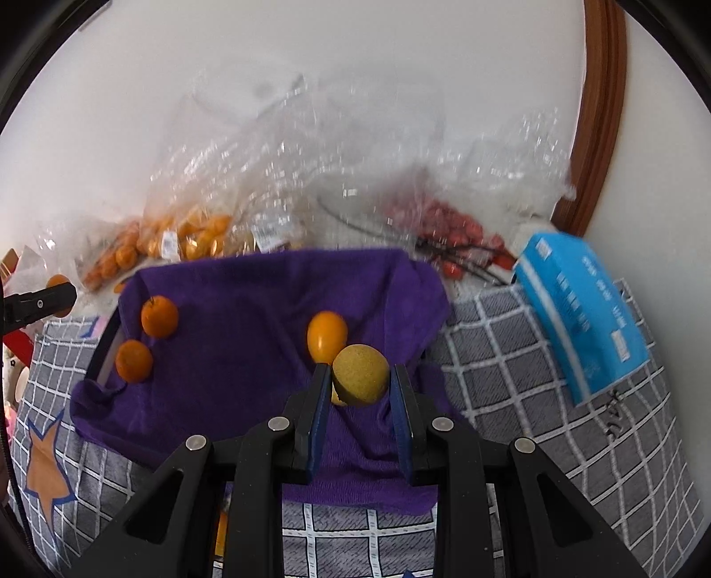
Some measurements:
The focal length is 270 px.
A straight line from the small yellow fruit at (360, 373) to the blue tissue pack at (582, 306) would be 0.19m long.
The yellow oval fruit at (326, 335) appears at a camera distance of 0.20m.
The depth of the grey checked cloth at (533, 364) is 0.19m.
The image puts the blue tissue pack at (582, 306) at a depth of 0.16m.
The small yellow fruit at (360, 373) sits 0.11m from the camera.
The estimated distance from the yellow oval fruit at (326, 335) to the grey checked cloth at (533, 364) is 0.17m.
